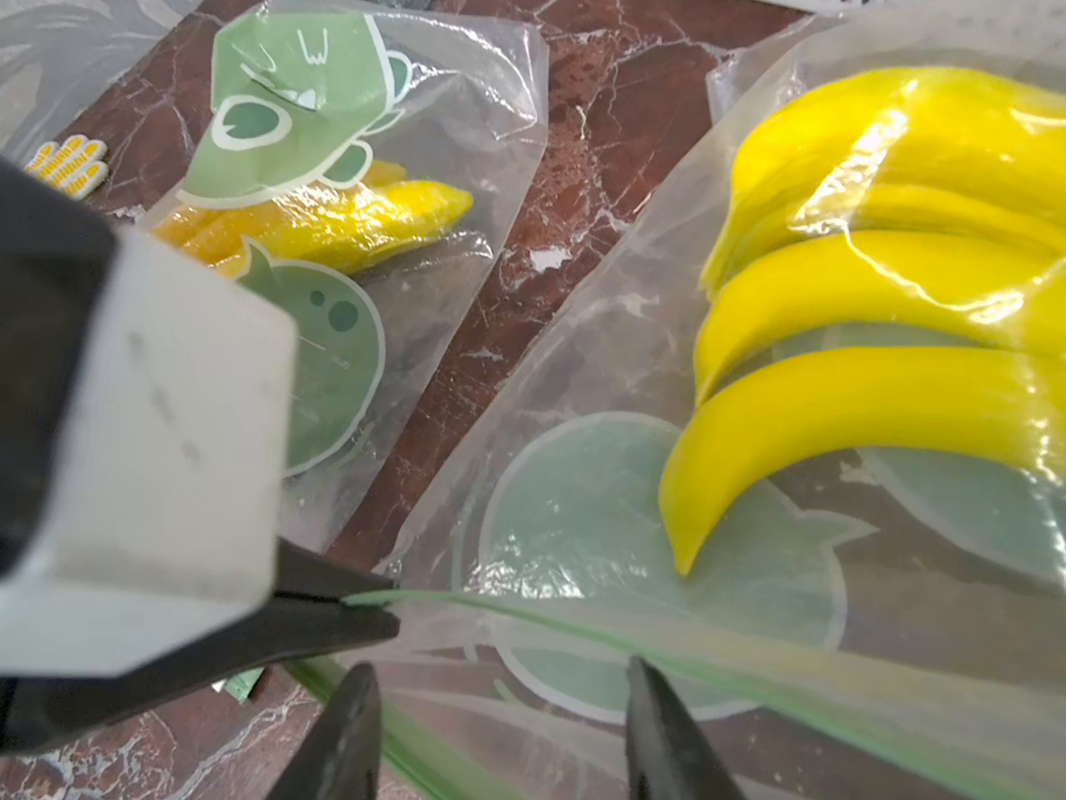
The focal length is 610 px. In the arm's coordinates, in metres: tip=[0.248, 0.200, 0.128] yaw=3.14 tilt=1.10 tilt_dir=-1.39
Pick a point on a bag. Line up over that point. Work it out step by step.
Bag: pixel (348, 195)
Where the gripper would land: (502, 690)
Gap right in the image ≈ -0.109 m
Gap up in the image ≈ 0.217 m
Image right, in the arm's axes = (cos(yaw), sin(yaw)) = (cos(3.14), sin(3.14)) = (-1.000, 0.002)
Image up, in the arm's axes = (-sin(yaw), cos(yaw)) = (-0.002, -1.000)
Move = gap right × image right + gap up × image up = -0.109 × (-1.000, 0.002) + 0.217 × (-0.002, -1.000) = (0.109, -0.217) m
Goal = tip + move = (0.248, 0.200) + (0.109, -0.217) = (0.357, -0.017) m
Length of the move = √(0.109² + (-0.217)²) = 0.243 m
Lined up already (within 0.02 m)? 0.243 ≥ 0.02, so no
